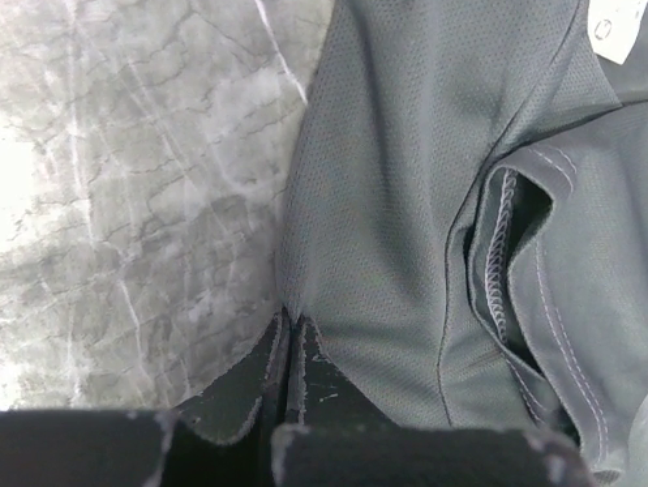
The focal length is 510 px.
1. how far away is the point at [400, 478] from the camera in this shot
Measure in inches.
1.2 inches.
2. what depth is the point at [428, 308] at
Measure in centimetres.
16.0 centimetres.
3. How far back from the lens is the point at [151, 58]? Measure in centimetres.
12.4 centimetres.
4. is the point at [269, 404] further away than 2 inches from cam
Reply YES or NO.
YES.
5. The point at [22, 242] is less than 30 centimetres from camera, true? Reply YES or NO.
YES.
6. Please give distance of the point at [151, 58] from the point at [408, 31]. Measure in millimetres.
68 millimetres.
